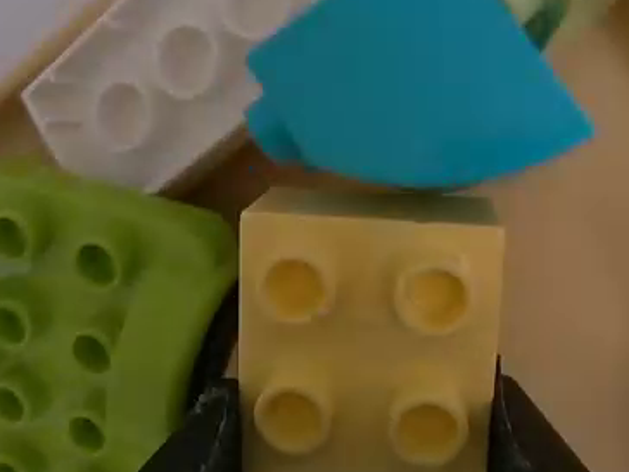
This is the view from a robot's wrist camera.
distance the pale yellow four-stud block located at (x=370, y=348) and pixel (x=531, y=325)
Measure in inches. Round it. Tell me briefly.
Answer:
I get 2 inches.
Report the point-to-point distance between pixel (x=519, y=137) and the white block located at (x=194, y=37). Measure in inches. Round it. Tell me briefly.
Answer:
roughly 2 inches
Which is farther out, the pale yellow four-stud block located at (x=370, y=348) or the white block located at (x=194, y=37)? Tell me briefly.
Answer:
My answer is the white block.
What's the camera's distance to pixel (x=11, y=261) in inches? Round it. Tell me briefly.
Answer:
I'd say 4 inches.
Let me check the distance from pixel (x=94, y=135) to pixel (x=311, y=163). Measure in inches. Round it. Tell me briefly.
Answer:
Close to 2 inches.
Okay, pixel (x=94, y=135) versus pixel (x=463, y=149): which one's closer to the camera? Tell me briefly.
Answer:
Pixel (x=463, y=149) is closer.
